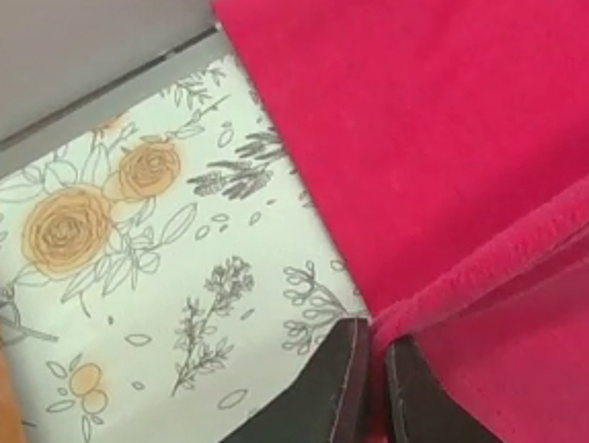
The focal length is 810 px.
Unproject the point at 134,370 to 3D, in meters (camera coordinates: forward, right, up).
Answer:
(0.302, -0.058, -0.055)

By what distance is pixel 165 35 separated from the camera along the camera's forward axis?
1.220ft

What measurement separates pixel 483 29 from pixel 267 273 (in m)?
0.128

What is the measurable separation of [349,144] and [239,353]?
9.0cm

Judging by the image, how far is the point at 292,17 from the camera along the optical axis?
1.128 ft

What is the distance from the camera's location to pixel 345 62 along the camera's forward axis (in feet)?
1.075

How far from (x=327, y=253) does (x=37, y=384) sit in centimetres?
11.9

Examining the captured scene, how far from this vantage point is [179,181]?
1.089ft

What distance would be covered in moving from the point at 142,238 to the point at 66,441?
81mm

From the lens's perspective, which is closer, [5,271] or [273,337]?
[273,337]

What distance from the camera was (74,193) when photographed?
345 millimetres

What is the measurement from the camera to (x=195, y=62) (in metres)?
0.359

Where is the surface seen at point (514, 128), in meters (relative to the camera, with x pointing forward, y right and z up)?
(0.293, 0.082, 0.035)

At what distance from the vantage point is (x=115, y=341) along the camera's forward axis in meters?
0.309

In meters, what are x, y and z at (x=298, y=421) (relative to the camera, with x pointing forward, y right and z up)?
(0.096, 0.001, -0.024)

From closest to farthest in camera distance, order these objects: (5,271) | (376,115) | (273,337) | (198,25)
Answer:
1. (273,337)
2. (376,115)
3. (5,271)
4. (198,25)

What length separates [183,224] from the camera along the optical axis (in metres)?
0.322

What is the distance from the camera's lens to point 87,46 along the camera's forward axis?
1.183ft

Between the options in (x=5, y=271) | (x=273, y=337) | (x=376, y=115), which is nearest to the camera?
(x=273, y=337)

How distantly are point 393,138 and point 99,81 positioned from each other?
0.145 meters

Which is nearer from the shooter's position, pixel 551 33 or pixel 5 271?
pixel 551 33

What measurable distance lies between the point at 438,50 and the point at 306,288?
0.108 m

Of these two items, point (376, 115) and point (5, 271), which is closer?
point (376, 115)
